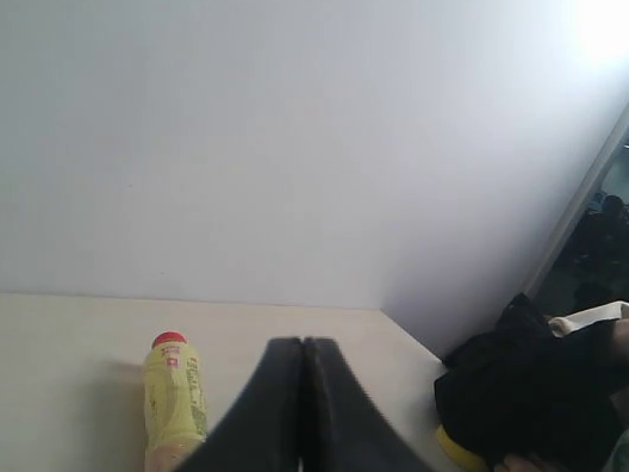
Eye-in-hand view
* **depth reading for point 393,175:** 1.043 m
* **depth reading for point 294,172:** 0.894 m
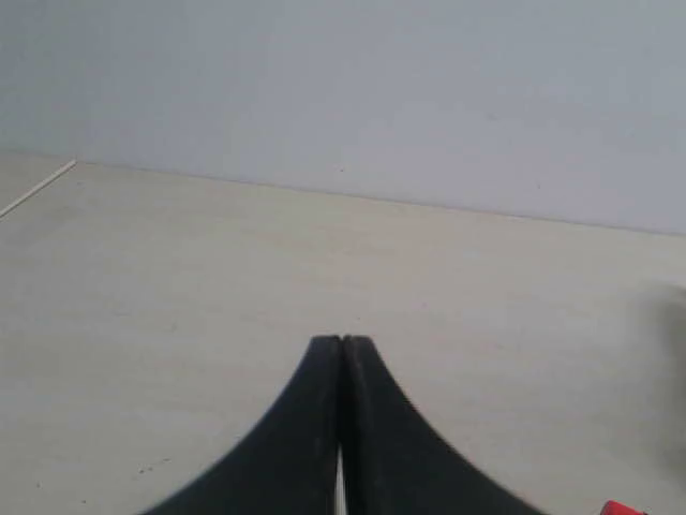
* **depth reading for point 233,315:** 0.466 m
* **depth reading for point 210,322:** 0.456 m
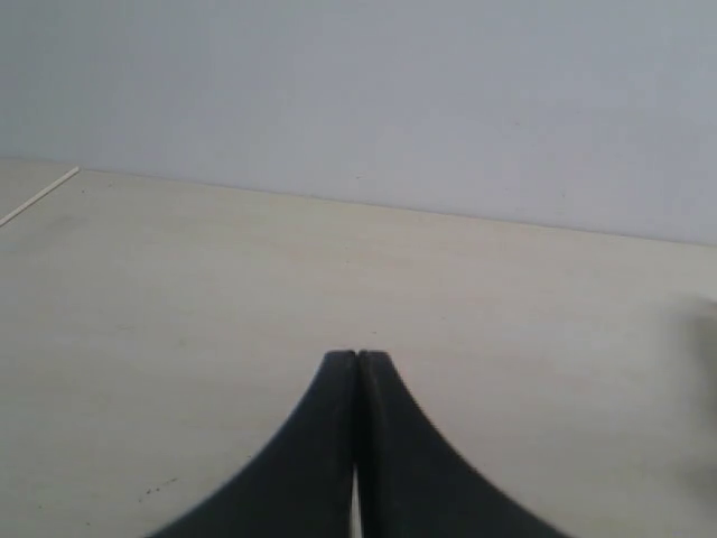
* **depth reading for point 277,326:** 0.474 m
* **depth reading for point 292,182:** 0.713 m
